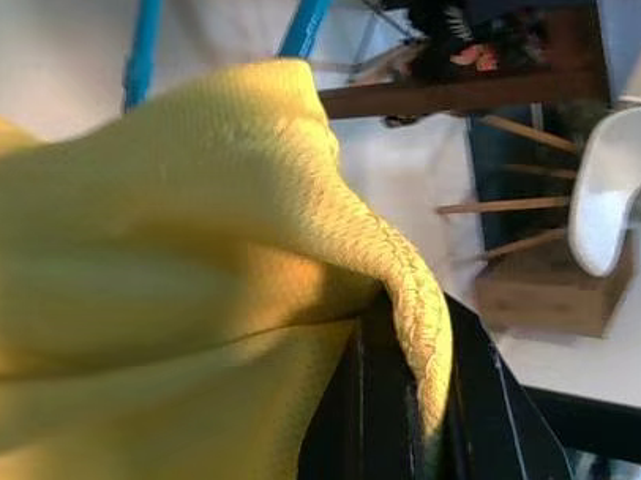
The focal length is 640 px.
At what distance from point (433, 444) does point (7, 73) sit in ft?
2.865

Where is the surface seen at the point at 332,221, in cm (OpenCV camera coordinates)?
(0.2, -0.3, 8.6)

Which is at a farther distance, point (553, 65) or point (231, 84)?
point (553, 65)

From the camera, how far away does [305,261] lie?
9.3cm

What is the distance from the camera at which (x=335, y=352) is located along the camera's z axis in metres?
0.095

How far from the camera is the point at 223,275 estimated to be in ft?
0.337

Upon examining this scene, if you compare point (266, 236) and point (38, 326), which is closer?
point (266, 236)

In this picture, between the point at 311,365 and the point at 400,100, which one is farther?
the point at 400,100

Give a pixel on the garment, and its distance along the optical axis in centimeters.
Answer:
(81,321), 11.6 centimeters

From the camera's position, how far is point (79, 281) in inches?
4.49

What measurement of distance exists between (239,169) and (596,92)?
0.772 meters

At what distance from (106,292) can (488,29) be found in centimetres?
86.3

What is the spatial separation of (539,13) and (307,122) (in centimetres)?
79.1

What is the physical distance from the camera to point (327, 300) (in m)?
0.095

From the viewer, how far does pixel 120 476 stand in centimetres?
11.4

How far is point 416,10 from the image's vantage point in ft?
2.781

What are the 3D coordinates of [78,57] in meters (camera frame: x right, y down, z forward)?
(-0.326, -0.247, 0.872)

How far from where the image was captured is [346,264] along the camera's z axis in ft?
0.289
